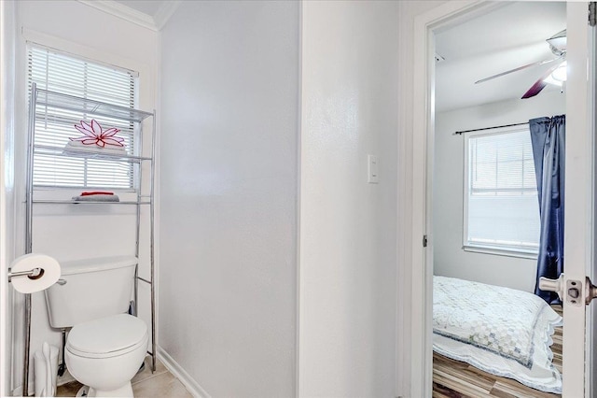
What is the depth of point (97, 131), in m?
1.81
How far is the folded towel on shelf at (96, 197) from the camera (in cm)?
182.0
